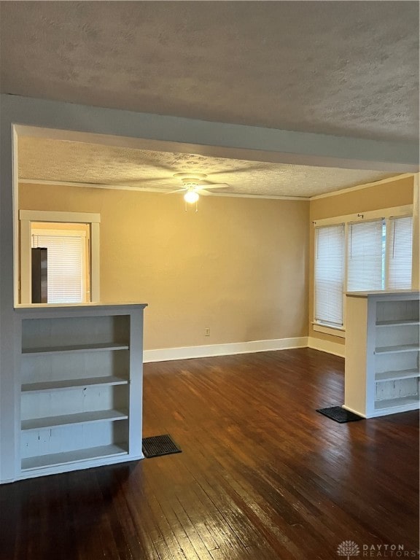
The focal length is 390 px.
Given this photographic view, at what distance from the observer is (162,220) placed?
600cm

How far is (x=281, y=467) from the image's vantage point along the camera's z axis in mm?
2867

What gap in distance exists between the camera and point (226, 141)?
120 inches

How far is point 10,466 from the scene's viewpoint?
8.71 ft

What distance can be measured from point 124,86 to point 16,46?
2.04 ft

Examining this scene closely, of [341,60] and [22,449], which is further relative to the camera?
[22,449]

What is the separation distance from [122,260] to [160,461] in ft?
11.2

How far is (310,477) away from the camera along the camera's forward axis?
2711 mm

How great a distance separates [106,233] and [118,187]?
69cm

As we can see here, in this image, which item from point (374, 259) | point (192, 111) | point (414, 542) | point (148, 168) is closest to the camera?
point (414, 542)

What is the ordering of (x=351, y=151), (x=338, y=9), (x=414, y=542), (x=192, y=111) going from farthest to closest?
(x=351, y=151) → (x=192, y=111) → (x=414, y=542) → (x=338, y=9)

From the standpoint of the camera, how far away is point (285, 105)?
2699 mm

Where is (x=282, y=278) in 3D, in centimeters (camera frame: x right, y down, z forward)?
(127, -3, 687)

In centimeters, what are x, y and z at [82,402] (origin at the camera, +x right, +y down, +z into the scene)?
(-99, 95, 303)

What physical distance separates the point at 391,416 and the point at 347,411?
415 mm

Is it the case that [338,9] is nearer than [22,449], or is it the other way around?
[338,9]

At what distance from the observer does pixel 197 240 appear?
6227mm

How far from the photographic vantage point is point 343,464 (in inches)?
114

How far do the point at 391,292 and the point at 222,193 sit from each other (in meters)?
3.27

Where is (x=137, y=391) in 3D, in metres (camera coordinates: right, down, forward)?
(-0.56, 0.87, 3.05)

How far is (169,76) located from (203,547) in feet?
8.45

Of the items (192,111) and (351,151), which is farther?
(351,151)

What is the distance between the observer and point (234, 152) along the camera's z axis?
3.18 m
